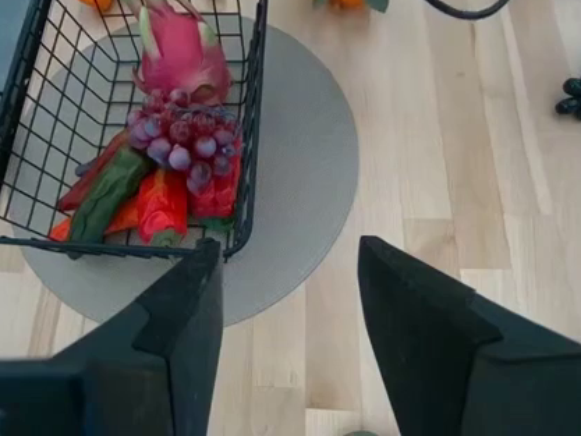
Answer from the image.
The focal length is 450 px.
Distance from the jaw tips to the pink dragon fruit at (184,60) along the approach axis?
Projected onto the approach axis, the distance from the fingertips to the pink dragon fruit at (184,60) comes to 33.8cm.
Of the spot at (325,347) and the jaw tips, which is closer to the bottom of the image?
The spot at (325,347) is nearer the bottom of the image than the jaw tips.
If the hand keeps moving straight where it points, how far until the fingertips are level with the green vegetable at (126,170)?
The remaining forward travel before the fingers are even with the green vegetable at (126,170) is 28.2cm.
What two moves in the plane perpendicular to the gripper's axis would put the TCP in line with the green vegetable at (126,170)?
The sideways and vertical offset from the gripper's axis to the green vegetable at (126,170) is 11.2cm left and 7.4cm down.
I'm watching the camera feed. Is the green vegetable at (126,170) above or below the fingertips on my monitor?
The green vegetable at (126,170) appears above the fingertips in the picture.
